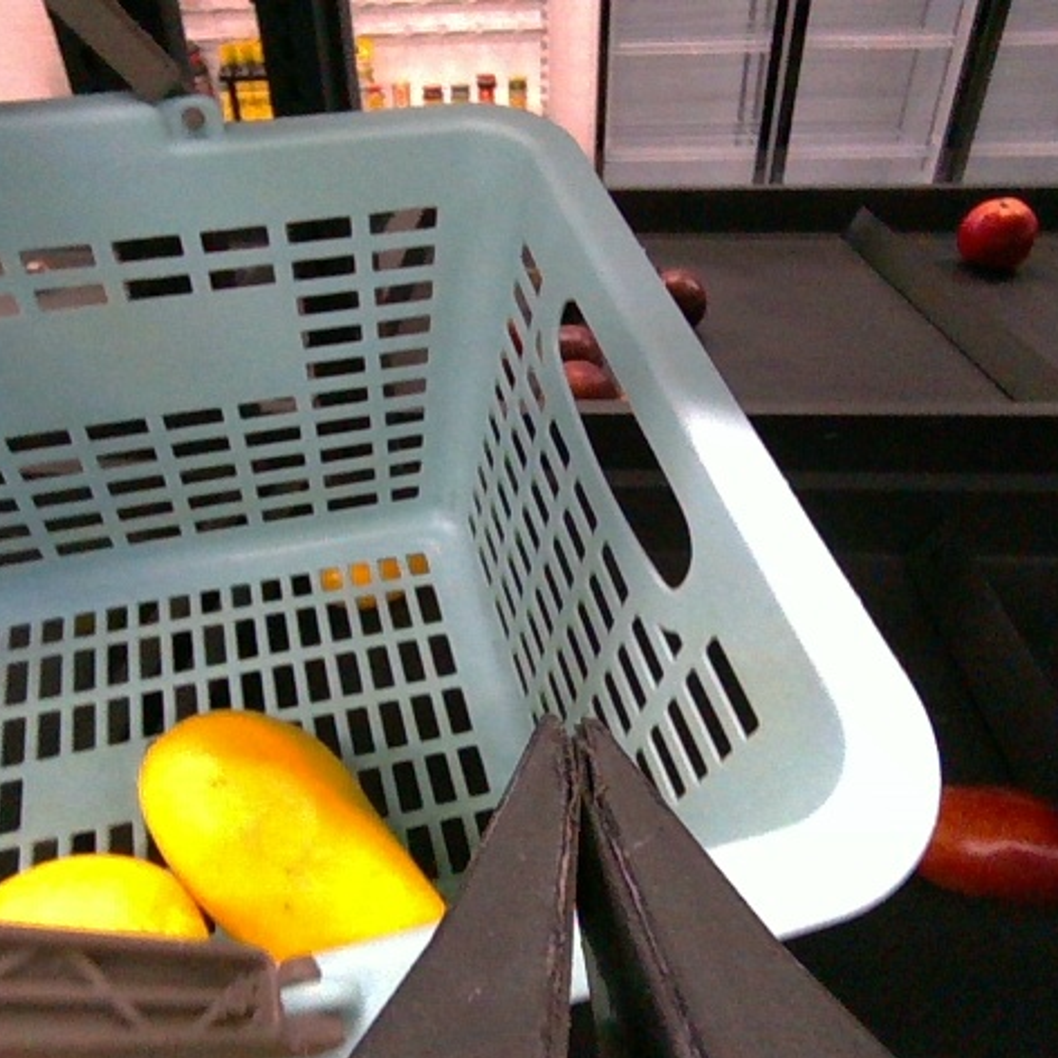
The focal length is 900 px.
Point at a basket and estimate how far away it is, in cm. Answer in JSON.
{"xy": [193, 420], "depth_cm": 38.4}
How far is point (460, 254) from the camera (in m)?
0.344
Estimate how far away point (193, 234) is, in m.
0.313
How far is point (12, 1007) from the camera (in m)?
0.097
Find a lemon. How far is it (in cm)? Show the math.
Pixel: (258, 817)
Edge pixels: (198, 901), (355, 785)
Apparent span = √((355 - 198)² + (901 - 785)²) = 195 px
True span ≈ 6.1 cm
Distance from the camera = focal length · true span / apparent span = 900 · 6.1 / 195 = 28.2 cm
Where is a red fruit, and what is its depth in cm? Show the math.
Pixel: (1012, 846)
Edge pixels: (1009, 900), (1030, 795)
Apparent span = √((1030 - 1009)² + (900 - 795)²) = 107 px
True span ≈ 6.3 cm
Distance from the camera = focal length · true span / apparent span = 900 · 6.3 / 107 = 53.0 cm
